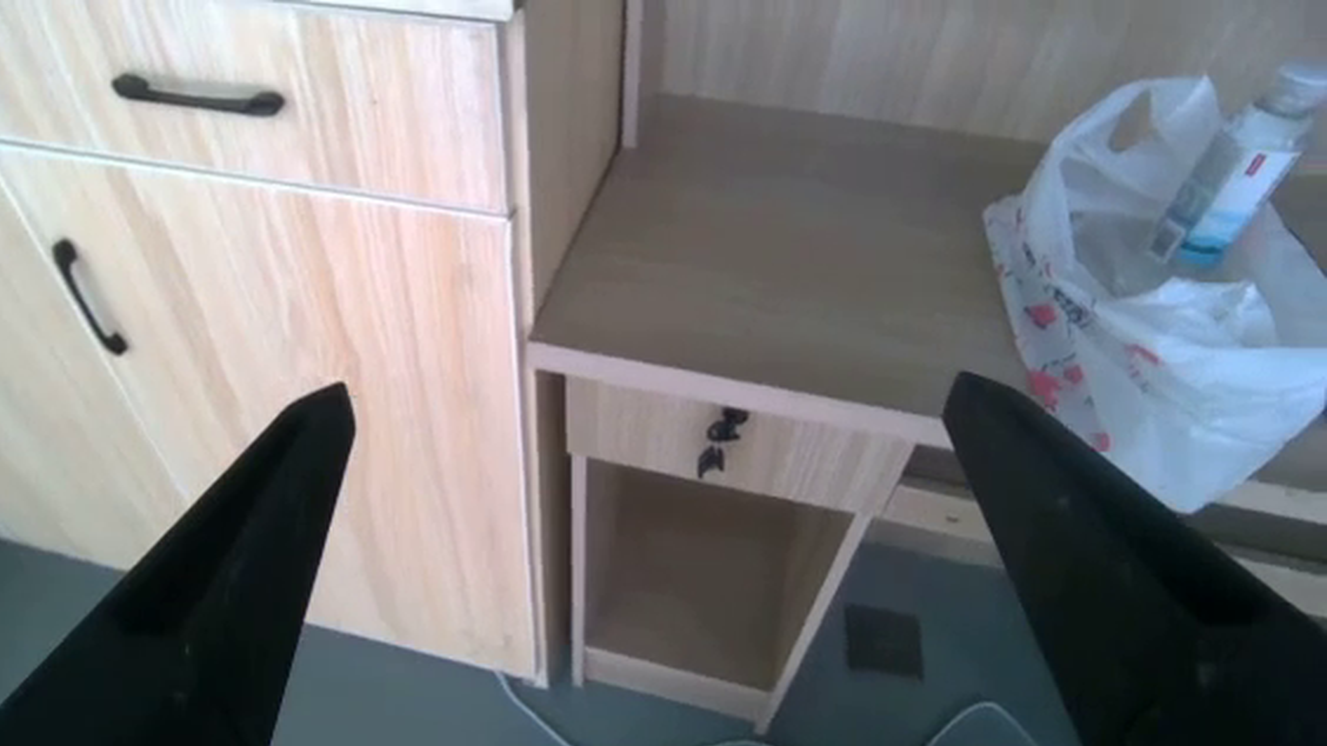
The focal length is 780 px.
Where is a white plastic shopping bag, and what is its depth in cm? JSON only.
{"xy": [1177, 363], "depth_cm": 46.6}
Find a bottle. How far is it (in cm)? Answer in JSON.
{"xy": [1257, 144], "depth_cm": 53.6}
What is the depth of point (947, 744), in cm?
104.5
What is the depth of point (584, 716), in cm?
107.8
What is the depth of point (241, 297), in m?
0.640
